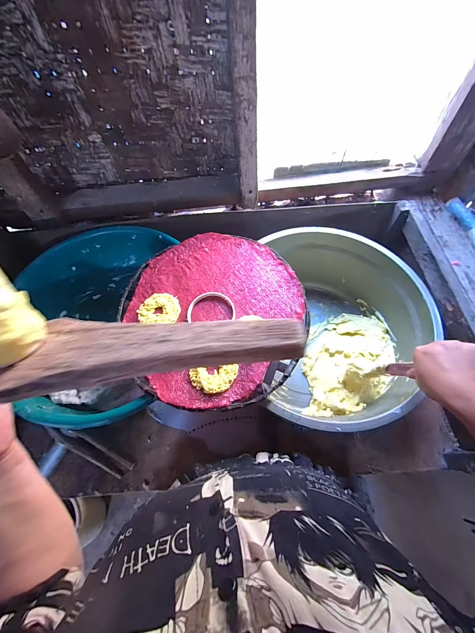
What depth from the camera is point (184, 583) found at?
21.1 cm

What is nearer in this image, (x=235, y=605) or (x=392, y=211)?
(x=235, y=605)

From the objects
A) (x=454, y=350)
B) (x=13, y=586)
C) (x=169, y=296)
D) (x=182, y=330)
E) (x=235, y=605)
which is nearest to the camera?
(x=182, y=330)

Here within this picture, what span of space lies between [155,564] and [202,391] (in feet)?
0.75

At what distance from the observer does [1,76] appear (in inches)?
20.79

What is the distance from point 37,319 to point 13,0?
0.65 meters

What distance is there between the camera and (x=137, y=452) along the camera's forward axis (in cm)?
57.2

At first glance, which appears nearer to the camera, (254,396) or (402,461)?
(254,396)

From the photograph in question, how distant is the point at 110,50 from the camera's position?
0.51 metres

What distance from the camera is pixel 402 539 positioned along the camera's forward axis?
865 mm

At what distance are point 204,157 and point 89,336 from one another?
0.68 m

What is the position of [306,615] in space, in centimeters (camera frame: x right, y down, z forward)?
(4.6, 20.0, 18.1)

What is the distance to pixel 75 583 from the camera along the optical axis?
264 millimetres

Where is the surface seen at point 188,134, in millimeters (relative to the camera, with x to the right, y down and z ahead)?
(-118, -437, 646)

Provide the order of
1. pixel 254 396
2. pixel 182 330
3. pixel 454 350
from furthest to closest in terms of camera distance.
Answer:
pixel 254 396 > pixel 454 350 > pixel 182 330

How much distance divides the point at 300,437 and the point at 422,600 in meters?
0.38

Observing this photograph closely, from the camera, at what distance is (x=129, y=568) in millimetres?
231

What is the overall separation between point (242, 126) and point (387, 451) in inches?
28.48

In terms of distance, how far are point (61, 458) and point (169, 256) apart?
1.563 feet

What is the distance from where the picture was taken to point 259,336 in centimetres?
12.9

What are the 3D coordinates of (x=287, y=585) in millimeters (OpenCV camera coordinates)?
(37, 196, 197)

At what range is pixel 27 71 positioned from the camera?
528 mm

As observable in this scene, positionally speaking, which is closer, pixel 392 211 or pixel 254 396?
pixel 254 396
